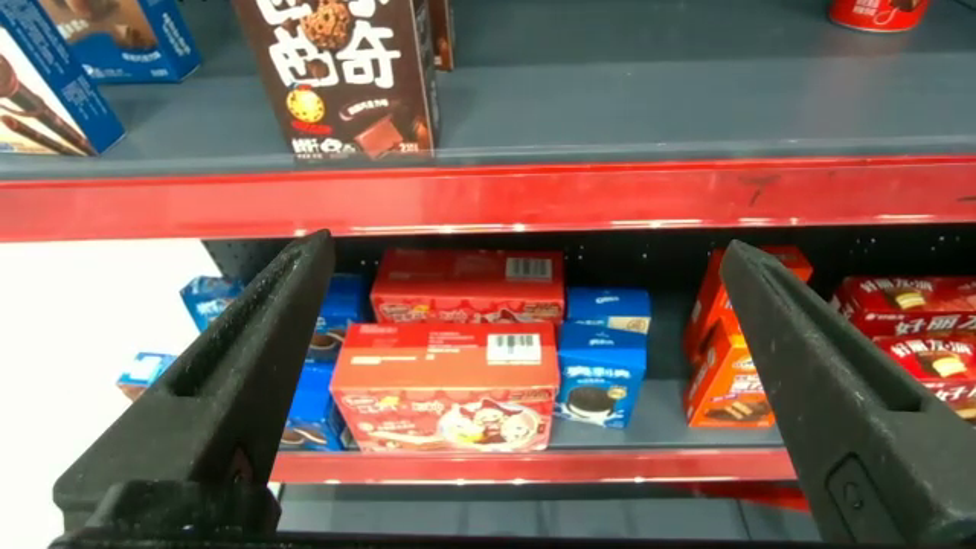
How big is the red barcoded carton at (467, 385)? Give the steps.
Actual size ≈ 22.6 cm
Endpoints: (331, 385), (557, 385)
Size in pixels = 557 − 331 = 226 px
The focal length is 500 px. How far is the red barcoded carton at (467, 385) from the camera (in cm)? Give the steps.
Distance from the camera = focal length × actual size ÷ size in pixels = 500 × 22.6 ÷ 226 = 50.0 cm
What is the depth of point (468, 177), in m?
0.29
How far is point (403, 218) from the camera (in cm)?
31.0
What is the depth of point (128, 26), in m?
0.36
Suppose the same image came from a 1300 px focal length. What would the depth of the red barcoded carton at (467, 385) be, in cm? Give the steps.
Distance from the camera = focal length × actual size ÷ size in pixels = 1300 × 22.6 ÷ 226 = 130.0 cm
